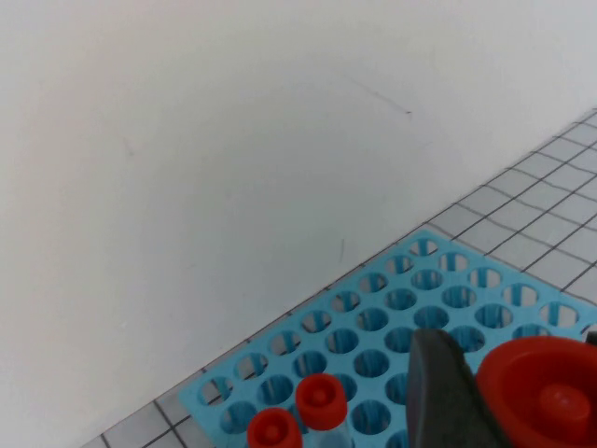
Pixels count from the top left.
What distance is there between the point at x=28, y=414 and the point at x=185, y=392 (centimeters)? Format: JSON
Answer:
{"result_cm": 12.3}
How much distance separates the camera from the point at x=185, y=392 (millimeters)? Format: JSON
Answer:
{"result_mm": 459}
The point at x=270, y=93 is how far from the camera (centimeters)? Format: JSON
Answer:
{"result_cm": 46.3}
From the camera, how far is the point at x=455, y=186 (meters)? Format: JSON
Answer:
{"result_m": 0.660}
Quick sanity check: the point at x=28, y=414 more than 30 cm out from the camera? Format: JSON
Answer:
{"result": true}
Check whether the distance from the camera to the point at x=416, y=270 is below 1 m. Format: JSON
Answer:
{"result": true}
